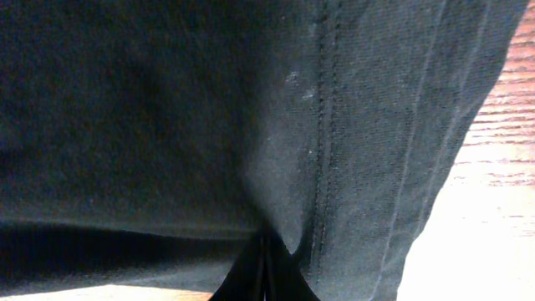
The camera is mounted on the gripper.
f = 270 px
- How far across, left or right, is the black fabric located at column 211, row 119 from the jaws?
- Left: 1.5 centimeters.
- The black fabric located at column 211, row 119: does the gripper go up or down in its camera picture to point straight at it?
- Up.
